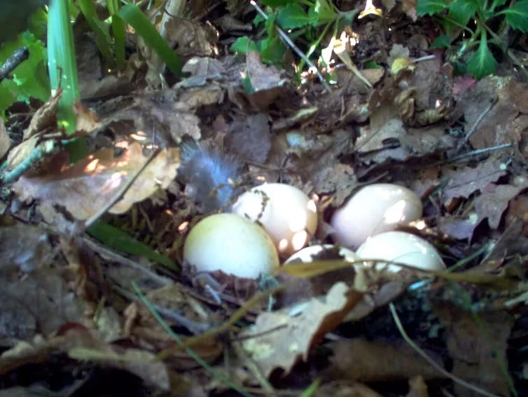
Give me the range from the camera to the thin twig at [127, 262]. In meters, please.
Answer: 0.436 meters
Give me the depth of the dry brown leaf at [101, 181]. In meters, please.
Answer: 0.469 meters
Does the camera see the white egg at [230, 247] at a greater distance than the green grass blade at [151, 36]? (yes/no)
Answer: no
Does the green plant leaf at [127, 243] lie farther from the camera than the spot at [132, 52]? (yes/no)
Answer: no
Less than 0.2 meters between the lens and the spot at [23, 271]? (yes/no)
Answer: no
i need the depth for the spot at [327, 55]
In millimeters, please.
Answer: 621 millimeters
